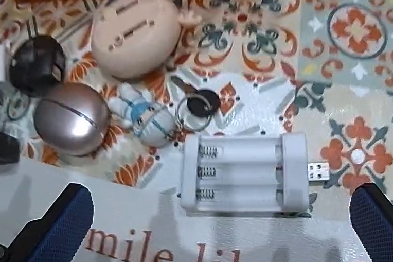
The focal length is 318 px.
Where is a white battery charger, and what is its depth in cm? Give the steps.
Pixel: (244, 173)
Endpoints: (181, 178), (308, 174)
Size in pixels = sqrt((308 - 181)^2 + (178 - 174)^2) = 127 px
True size ≈ 7.5 cm
Depth = focal length * true size / size in pixels = 318 * 7.5 / 127 = 18.8 cm
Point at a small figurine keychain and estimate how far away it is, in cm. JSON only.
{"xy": [149, 119], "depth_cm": 19.0}
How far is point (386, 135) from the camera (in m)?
0.192
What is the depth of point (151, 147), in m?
0.210
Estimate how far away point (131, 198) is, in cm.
19.7
